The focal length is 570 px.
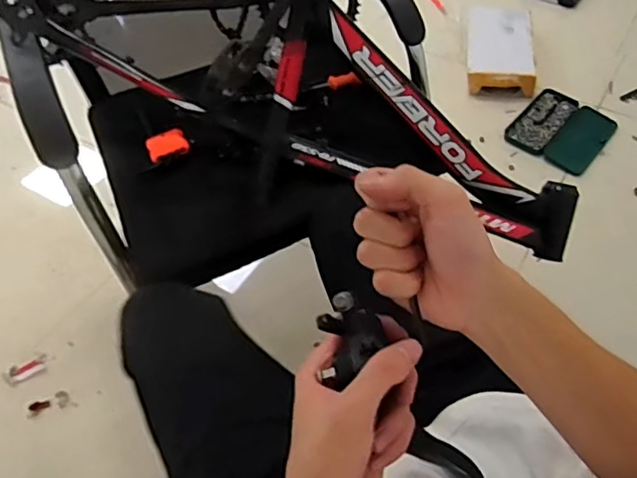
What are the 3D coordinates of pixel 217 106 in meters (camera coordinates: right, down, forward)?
(-0.150, -0.214, 0.939)

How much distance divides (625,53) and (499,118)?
503 millimetres

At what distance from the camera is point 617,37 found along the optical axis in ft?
5.205

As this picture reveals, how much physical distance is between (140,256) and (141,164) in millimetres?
145

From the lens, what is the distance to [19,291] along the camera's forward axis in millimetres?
1393

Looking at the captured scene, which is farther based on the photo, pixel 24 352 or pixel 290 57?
pixel 24 352

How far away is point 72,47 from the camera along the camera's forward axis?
0.815 metres

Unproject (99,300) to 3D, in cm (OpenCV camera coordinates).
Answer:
(-43.8, 11.7, 135.8)

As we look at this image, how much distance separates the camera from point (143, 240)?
876 millimetres

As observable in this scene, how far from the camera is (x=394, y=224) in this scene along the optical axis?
36.8 cm

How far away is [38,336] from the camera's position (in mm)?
1341

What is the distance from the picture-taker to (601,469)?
385 millimetres

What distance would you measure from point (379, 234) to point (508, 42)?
1.430 metres

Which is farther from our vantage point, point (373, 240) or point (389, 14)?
point (389, 14)

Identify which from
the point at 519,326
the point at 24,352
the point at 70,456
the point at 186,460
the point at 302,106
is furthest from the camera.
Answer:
the point at 24,352

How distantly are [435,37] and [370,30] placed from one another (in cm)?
100.4

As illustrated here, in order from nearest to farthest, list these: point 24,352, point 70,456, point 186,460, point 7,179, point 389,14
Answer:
point 186,460, point 389,14, point 70,456, point 24,352, point 7,179

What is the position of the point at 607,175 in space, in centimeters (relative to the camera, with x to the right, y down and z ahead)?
(73.2, -15.9, 132.9)

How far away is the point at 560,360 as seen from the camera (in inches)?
14.37

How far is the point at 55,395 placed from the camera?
1245 millimetres

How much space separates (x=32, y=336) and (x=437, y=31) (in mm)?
1345

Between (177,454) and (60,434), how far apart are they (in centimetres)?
66.1

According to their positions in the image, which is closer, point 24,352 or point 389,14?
point 389,14
